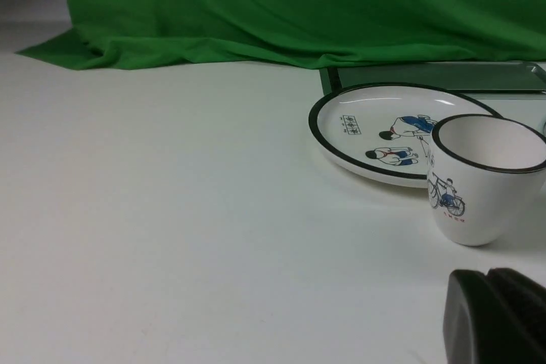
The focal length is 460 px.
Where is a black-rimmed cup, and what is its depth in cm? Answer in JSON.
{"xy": [491, 157], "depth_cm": 33.1}
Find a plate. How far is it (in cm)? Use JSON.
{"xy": [372, 120], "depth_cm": 47.2}
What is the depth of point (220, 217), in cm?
35.1
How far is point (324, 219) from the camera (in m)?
0.351
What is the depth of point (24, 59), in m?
0.598
